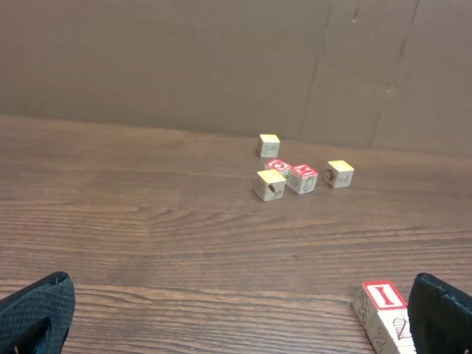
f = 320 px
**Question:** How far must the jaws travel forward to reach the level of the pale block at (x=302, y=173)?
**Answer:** 13.2 in

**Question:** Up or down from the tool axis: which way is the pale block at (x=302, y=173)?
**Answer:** down

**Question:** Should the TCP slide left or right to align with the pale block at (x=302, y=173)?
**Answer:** right

